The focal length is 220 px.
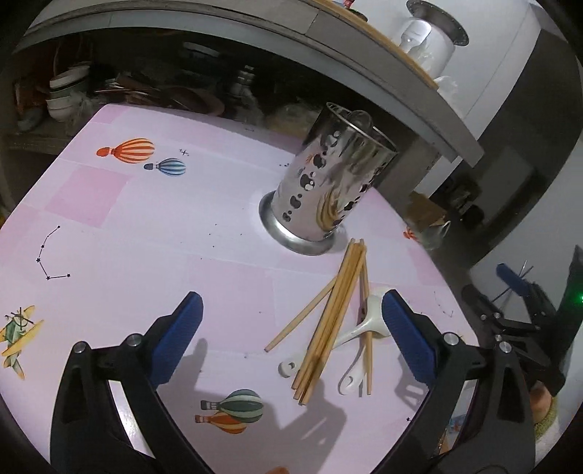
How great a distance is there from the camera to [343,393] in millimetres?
176

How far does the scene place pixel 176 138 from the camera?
31.2cm

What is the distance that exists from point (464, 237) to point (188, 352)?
12.745 feet

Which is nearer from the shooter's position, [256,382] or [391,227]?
[256,382]

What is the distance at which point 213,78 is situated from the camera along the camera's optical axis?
619 mm

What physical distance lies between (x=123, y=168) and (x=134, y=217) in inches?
3.72

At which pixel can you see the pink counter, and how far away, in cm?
(145, 236), 19.5 cm

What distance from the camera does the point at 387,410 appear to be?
17.3 cm

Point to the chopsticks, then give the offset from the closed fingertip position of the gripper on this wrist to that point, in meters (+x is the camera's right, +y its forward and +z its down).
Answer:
(328,313), offset (0.038, 0.097, 0.053)

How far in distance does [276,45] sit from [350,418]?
20.88 inches

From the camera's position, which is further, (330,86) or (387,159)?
(330,86)

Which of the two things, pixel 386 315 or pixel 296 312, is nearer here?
pixel 386 315

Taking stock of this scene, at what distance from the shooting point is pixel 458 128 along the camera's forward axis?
1.324 feet

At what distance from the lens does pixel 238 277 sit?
0.221m

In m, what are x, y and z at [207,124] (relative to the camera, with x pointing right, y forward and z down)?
(-0.161, 0.363, -0.200)

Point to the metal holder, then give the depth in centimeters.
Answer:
[328, 182], 22.6 centimeters

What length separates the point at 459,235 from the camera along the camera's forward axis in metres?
2.688

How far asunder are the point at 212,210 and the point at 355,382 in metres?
0.256

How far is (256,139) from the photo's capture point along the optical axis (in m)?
0.416

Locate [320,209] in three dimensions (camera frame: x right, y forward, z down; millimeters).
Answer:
(30, 248, -25)
